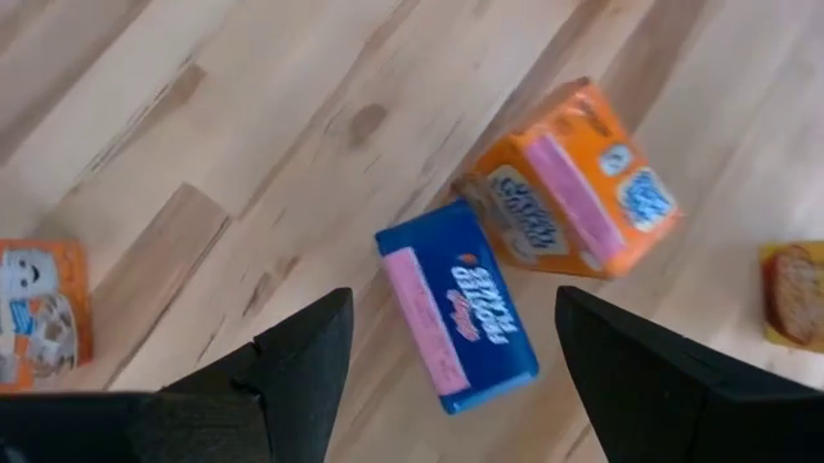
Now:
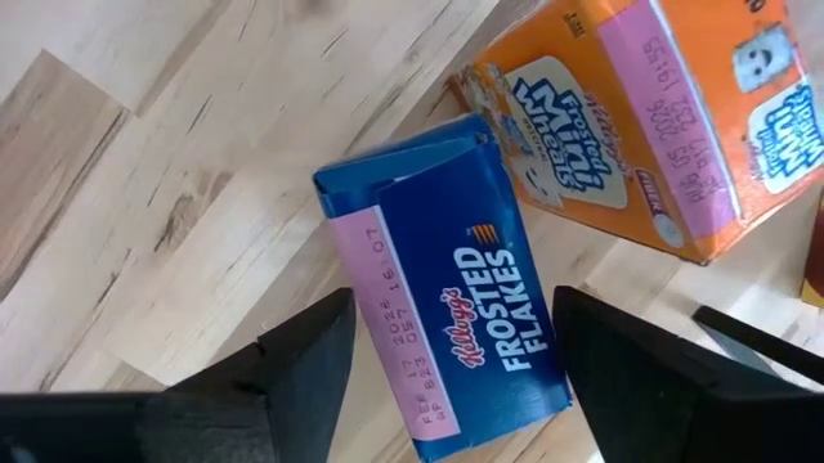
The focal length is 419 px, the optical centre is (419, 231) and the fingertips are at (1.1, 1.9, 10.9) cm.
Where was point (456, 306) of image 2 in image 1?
[456, 301]
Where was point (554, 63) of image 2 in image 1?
[510, 168]
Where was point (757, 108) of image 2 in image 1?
[620, 185]
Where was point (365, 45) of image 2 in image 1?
[395, 165]
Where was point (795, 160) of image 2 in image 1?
[652, 212]
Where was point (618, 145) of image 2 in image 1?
[553, 213]
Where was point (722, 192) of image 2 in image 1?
[611, 231]
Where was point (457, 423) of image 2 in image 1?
[467, 380]
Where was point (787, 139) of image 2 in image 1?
[643, 201]
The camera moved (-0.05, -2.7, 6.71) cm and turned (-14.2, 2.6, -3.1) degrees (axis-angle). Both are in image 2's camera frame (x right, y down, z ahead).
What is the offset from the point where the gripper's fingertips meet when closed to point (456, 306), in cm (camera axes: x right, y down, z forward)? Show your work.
Same point in image 1: (456, 301)
Lens distortion: small
Corrected for the turn = (456, 301) rotated by (14.2, -2.6, 3.1) degrees = (436, 198)
Parallax in y = 198 - 306 = -108 px
Pixels from centre = 198 - 231 = -33 px
Depth = (focal length * move down - pixels from centre * move ahead) / parallax = (419 * (-2.7) - (-33) * 6.71) / (-108) = (-1131.3 - (-221.43)) / (-108) = -909.87 / (-108) = 8.4 cm
Right of the camera = (x - centre x) * depth / focal length = (456 - 419) * 8.4 / 419 = 0.7 cm
Down from the camera = (y - centre y) * depth / focal length = (306 - 231) * 8.4 / 419 = 1.5 cm
From the fingertips = (right, down, depth) - fingertips = (0.7, 1.5, 8.4) - (1.1, 1.9, 10.9) = (-0.4, -0.4, -2.5) cm
If I closed now, would that point be between the fingertips? maybe
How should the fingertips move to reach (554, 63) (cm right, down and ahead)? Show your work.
Same point in image 1: (510, 168)
Lens distortion: small
Corrected for the turn = (510, 168) rotated by (14.2, -2.6, 3.1) degrees = (502, 61)
Parallax in x = 502 - 554 = -52 px
Pixels from centre = 502 - 419 = 83 px
Depth = (focal length * move right - pixels from centre * move ahead) / parallax = (419 * (-0.05) - 83 * 6.71) / (-52) = (-20.95 - 556.93) / (-52) = -577.88 / (-52) = 11.1 cm
Right of the camera = (x - centre x) * depth / focal length = (554 - 419) * 11.1 / 419 = 3.6 cm
Down from the camera = (y - centre y) * depth / focal length = (63 - 231) * 11.1 / 419 = -4.5 cm
From the fingertips = (right, down, depth) - fingertips = (3.6, -4.5, 11.1) - (1.1, 1.9, 10.9) = (2.5, -6.4, 0.2) cm
If I closed now, would that point be between the fingertips? no
